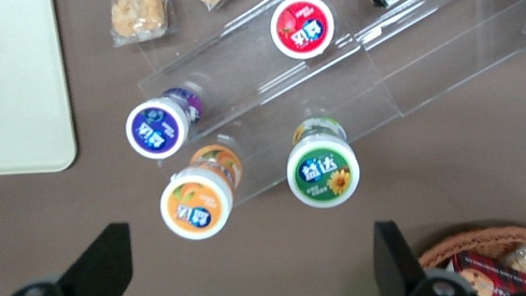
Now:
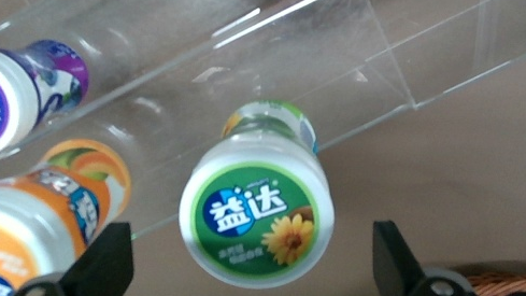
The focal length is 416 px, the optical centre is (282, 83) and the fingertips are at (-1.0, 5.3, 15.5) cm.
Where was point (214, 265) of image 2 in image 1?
[305, 197]
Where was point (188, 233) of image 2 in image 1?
[292, 182]
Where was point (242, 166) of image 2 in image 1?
[315, 149]
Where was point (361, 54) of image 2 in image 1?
[367, 87]
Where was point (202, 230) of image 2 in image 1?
[299, 180]
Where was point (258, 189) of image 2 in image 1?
[323, 159]
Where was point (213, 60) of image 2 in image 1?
[285, 97]
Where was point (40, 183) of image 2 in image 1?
[211, 166]
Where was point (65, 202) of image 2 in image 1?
[224, 175]
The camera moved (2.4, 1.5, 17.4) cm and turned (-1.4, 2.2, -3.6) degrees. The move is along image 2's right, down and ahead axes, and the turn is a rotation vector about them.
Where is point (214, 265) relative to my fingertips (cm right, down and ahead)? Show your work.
Same point in image 1: (305, 197)
Lens distortion: small
With the camera's turn undone = (305, 197) rotated by (1.4, -2.2, 3.6) degrees = (282, 187)
Shift in y = 187 − 265 = -78 px
Pixels from centre = 187 − 83 = 104 px
Depth = (focal length × move down − pixels from centre × move ahead) ÷ shift = (416 × 1.5 − 104 × 17.4) ÷ (-78) = (624 − 1809.6) ÷ (-78) = -1185.6 ÷ (-78) = 15.2 cm
Right of the camera = (x − centre x) × depth ÷ focal length = (214 − 282) × 15.2 ÷ 416 = -2.5 cm
Down from the camera = (y − centre y) × depth ÷ focal length = (265 − 83) × 15.2 ÷ 416 = 6.7 cm
Offset = (right, down, depth) − fingertips = (-2.5, 6.7, 15.2) − (-1.0, 5.3, 15.5) = (-1.5, 1.4, -0.3) cm
Would the fingertips close on that exact spot? maybe
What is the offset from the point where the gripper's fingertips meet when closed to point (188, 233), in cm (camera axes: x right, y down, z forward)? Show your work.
Same point in image 1: (292, 182)
Lens distortion: small
With the camera's turn undone = (292, 182) rotated by (1.4, -2.2, 3.6) degrees = (270, 171)
Shift in x = 270 − 188 = 82 px
Pixels from centre = 270 − 282 = -12 px
Depth = (focal length × move right − pixels from centre × move ahead) ÷ shift = (416 × 2.4 − (-12) × 17.4) ÷ 82 = (998.4 − (-208.8)) ÷ 82 = 1207.2 ÷ 82 = 14.7 cm
Right of the camera = (x − centre x) × depth ÷ focal length = (188 − 282) × 14.7 ÷ 416 = -3.3 cm
Down from the camera = (y − centre y) × depth ÷ focal length = (233 − 83) × 14.7 ÷ 416 = 5.3 cm
Offset = (right, down, depth) − fingertips = (-3.3, 5.3, 14.7) − (-1.0, 5.3, 15.5) = (-2.3, 0.0, -0.8) cm
Would the fingertips close on that exact spot? maybe
